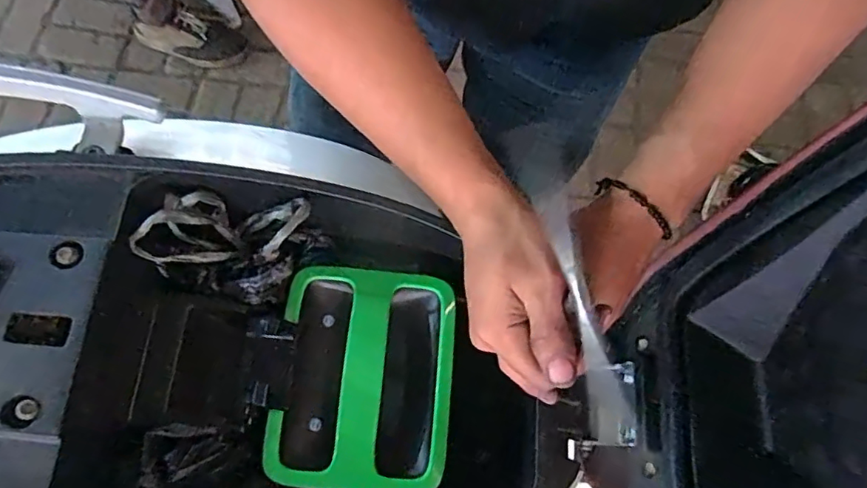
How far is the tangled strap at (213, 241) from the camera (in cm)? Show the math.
Edges: (133, 232), (328, 247)
True span: about 15.6 cm
Apparent span = sqrt((328 - 133)^2 + (247 - 232)^2) = 196 px
Focal length: about 560 px
Depth = focal length * true span / apparent span = 560 * 15.6 / 196 = 44.6 cm
